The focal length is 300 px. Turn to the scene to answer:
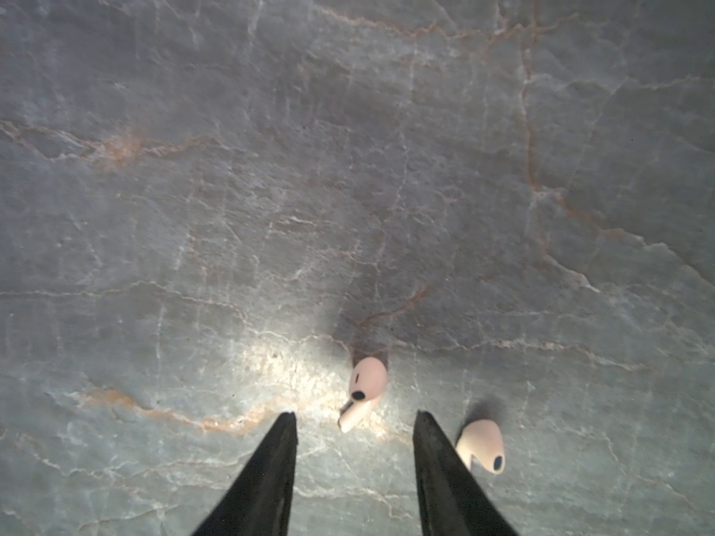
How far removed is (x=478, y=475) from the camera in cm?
12.7

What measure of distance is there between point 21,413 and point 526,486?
0.225 meters

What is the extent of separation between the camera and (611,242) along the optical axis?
0.108 m

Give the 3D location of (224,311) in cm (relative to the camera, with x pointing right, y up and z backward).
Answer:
(-5.4, -1.7, -12.1)

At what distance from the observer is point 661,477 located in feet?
0.405

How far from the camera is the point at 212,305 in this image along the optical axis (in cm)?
12.1

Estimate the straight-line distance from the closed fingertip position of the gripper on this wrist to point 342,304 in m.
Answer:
0.042

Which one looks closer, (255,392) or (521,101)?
(521,101)

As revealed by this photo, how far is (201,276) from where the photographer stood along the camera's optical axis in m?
0.119

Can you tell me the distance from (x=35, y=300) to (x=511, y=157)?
198 mm

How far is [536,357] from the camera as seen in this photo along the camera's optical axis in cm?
11.7

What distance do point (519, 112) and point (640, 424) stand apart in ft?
0.396

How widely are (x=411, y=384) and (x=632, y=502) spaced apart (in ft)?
0.330

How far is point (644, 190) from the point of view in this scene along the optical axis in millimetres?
105

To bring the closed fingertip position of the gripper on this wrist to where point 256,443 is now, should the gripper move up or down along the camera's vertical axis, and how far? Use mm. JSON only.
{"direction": "down", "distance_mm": 23}

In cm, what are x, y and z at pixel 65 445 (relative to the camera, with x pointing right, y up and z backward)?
(-13.4, -7.6, -13.7)

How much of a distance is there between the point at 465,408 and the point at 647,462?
74 millimetres

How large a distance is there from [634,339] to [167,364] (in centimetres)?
18.5

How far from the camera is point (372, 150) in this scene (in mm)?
107

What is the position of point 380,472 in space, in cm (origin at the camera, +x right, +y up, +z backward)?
(1.0, -8.1, -13.0)

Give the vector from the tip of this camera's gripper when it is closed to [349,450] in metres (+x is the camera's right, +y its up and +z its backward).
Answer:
(-0.002, -0.024, -0.033)

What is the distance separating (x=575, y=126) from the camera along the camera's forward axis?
10.2 cm

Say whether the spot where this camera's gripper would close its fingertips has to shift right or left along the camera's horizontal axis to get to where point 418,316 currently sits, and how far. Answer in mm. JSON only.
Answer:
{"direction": "right", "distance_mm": 25}

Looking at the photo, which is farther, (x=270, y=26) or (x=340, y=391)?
(x=340, y=391)
